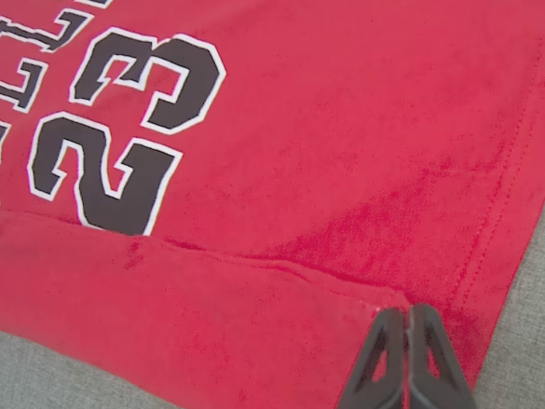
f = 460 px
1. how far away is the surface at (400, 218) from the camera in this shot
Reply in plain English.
14.9 centimeters or so.
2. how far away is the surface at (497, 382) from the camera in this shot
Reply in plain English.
12.1 centimeters or so.
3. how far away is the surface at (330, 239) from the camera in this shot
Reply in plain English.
15.7 centimeters or so.
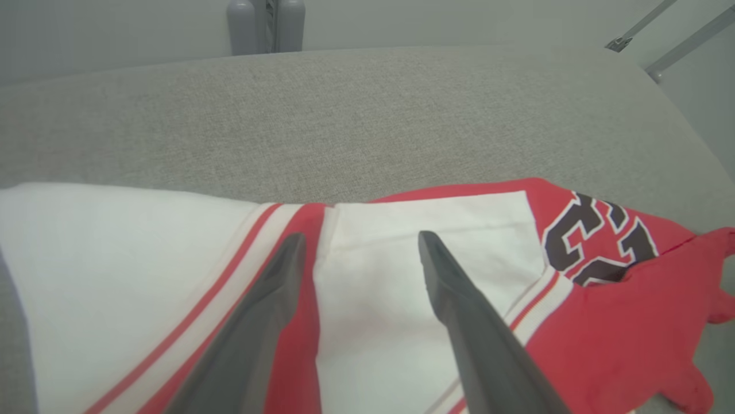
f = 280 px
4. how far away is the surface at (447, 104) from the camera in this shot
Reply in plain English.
25.4 centimeters or so.
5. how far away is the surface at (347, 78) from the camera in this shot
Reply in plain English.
22.9 centimeters or so.
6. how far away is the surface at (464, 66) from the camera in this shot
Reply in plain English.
27.9 centimeters or so.
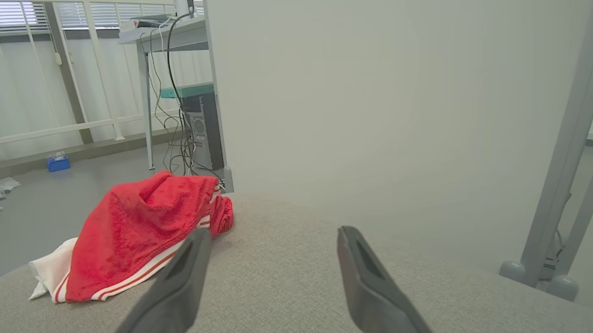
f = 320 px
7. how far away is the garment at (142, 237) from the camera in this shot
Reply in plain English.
32.7 centimeters or so.
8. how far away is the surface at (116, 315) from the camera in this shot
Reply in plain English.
27.3 centimeters or so.
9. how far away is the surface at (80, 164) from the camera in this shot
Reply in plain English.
194.7 centimeters or so.
